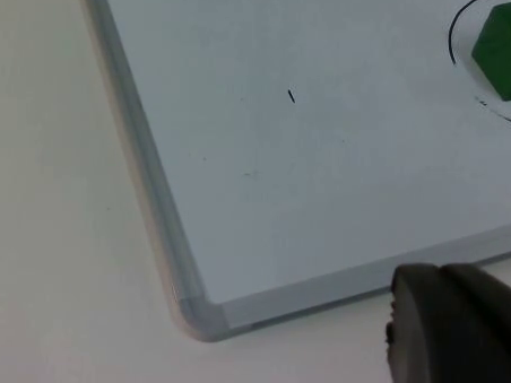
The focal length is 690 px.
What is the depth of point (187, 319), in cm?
39.8
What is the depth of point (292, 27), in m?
0.551
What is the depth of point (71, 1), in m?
0.579
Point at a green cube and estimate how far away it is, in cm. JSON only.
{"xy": [499, 44], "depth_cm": 48.6}
